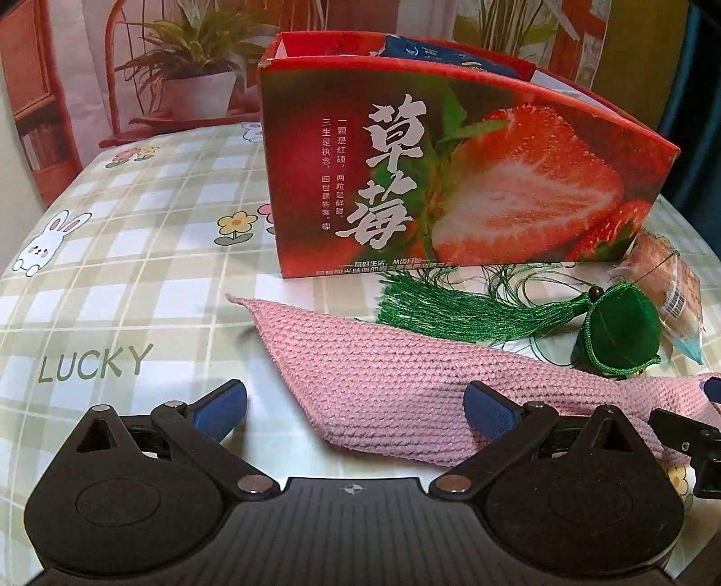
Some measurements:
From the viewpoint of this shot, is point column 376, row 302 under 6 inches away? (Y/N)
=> N
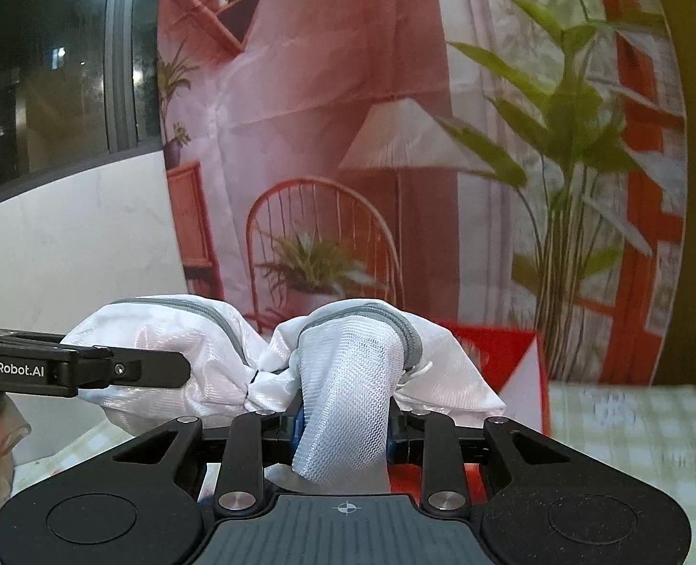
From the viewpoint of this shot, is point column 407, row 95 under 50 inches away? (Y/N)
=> Y
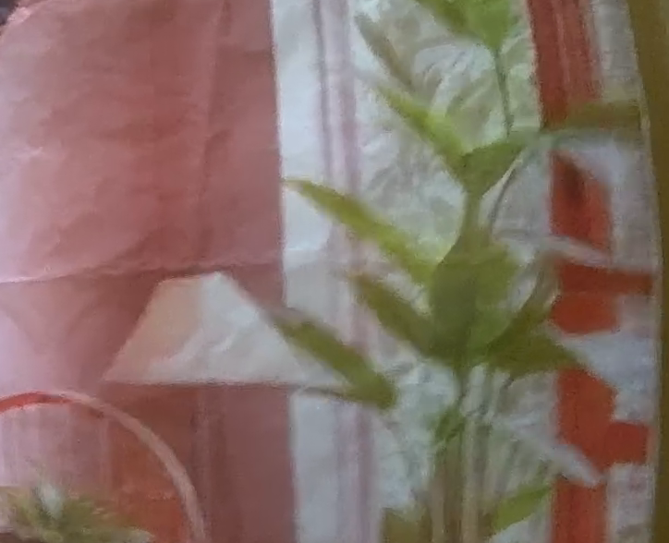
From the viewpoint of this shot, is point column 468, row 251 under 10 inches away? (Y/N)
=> N
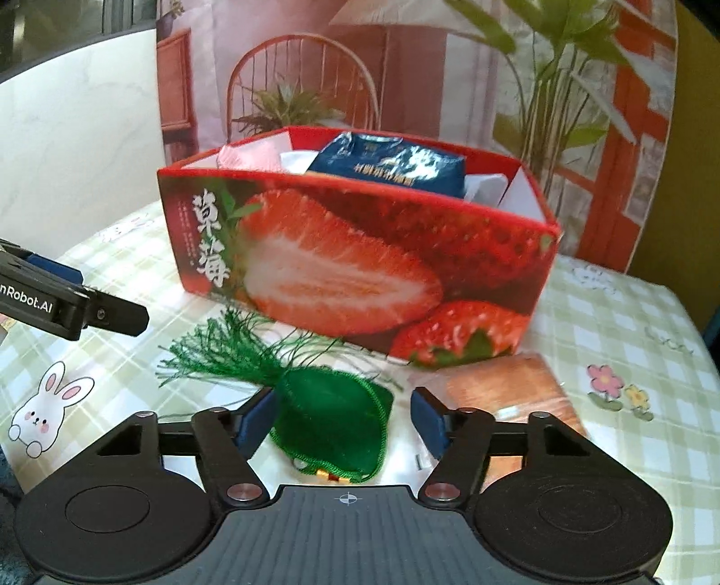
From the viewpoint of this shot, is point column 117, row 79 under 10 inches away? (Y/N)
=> N
